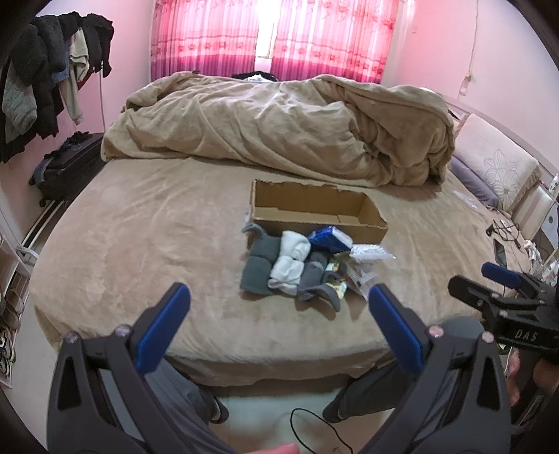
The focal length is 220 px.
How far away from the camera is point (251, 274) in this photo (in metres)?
0.305

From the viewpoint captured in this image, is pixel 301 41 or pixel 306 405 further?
pixel 301 41

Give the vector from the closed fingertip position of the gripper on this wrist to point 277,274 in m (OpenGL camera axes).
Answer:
(0.000, -0.036, -0.176)

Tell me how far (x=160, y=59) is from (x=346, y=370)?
3325 mm

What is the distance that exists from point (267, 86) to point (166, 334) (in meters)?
0.888

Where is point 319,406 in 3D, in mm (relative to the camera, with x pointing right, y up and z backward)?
(145, -633, -540)

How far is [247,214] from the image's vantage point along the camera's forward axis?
0.428m

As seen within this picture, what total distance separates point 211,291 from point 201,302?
0.024 m

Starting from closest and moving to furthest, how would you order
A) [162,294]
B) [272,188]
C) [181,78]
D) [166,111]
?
[162,294]
[272,188]
[166,111]
[181,78]

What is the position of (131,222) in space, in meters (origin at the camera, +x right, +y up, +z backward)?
(-0.303, 0.006, -0.369)

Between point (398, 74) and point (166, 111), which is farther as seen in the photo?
point (398, 74)

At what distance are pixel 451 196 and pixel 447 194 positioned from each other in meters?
0.034

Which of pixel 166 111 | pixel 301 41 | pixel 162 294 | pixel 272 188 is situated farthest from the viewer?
pixel 301 41

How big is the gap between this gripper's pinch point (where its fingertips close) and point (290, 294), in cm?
21.0

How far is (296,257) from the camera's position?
321 mm

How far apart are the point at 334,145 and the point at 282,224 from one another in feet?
1.091

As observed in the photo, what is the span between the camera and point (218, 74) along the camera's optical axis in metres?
2.168

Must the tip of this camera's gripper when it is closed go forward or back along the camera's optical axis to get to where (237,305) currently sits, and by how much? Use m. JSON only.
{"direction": "forward", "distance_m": 0.169}

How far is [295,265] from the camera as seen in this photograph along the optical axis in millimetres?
317

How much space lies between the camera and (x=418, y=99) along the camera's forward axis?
1.321ft

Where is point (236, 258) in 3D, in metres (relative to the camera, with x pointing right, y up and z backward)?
(-0.070, -0.056, -0.356)

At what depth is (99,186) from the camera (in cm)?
44.1

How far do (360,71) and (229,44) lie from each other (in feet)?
5.774

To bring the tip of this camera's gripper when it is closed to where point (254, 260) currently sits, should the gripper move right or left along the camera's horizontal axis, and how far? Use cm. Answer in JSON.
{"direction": "left", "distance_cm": 3.4}

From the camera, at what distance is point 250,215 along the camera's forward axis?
358 millimetres

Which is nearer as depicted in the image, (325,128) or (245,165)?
(325,128)

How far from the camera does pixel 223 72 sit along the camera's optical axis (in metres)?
2.157
